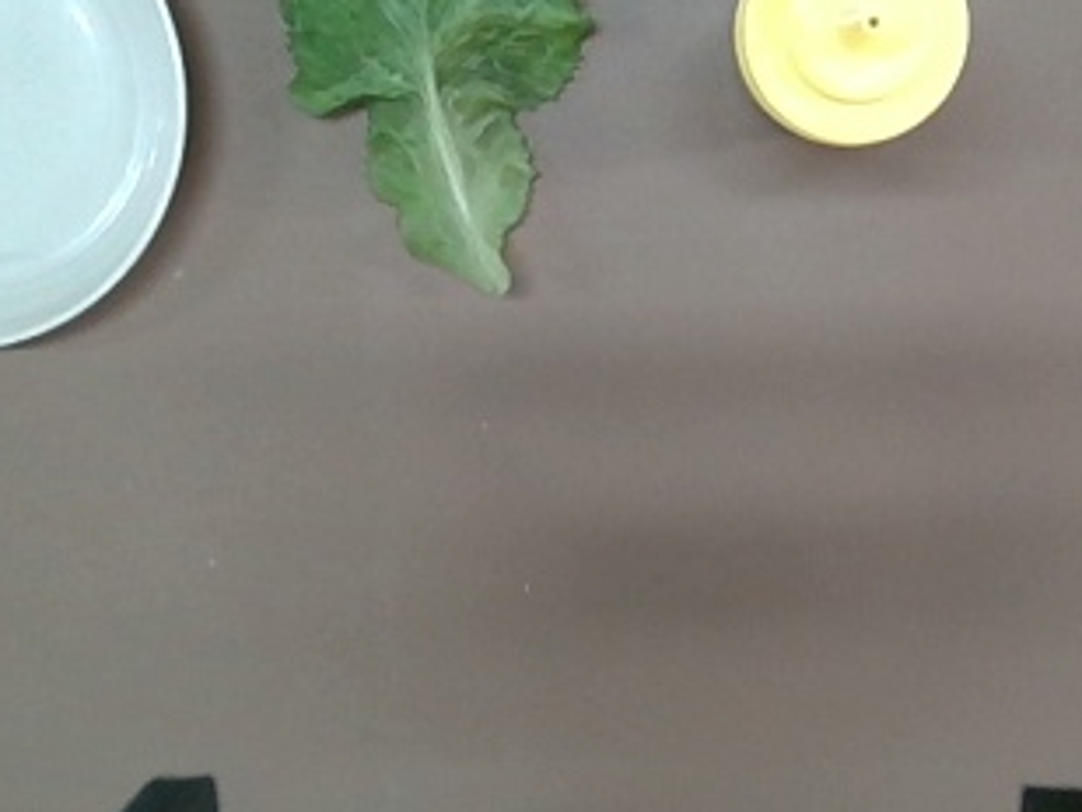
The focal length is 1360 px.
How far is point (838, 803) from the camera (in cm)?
58.1
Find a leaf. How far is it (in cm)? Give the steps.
Pixel: (428, 8)
Edges: (283, 0), (560, 87)
Size in the image = √((560 − 283)² + (87 − 0)²) = 290 px
Physical size ≈ 11.1 cm
Distance = focal length × physical size / size in the image = 1360 × 11.1 / 290 = 52.1 cm
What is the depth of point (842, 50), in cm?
35.5
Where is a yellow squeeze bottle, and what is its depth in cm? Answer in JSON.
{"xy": [849, 8], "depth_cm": 35.2}
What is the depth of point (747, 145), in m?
0.53
